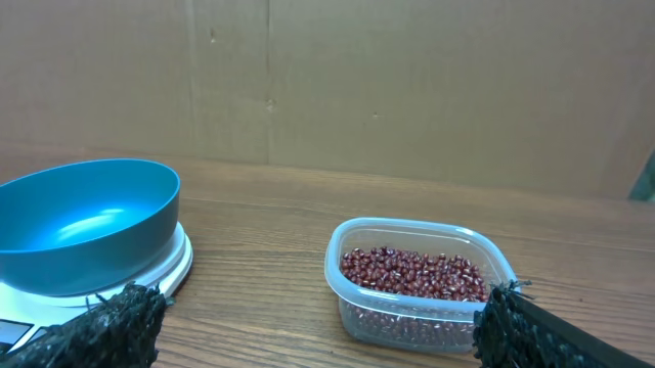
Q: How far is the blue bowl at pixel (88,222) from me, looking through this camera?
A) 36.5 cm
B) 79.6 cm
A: A)
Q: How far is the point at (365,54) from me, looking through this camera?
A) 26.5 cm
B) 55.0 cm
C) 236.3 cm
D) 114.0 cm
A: B)
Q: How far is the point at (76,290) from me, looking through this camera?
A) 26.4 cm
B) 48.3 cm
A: A)
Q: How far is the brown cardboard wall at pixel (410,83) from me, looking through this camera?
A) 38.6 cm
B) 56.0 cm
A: B)
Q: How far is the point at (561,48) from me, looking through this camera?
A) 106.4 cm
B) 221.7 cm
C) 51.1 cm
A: C)
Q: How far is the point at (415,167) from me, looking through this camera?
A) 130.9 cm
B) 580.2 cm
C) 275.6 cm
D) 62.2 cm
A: D)
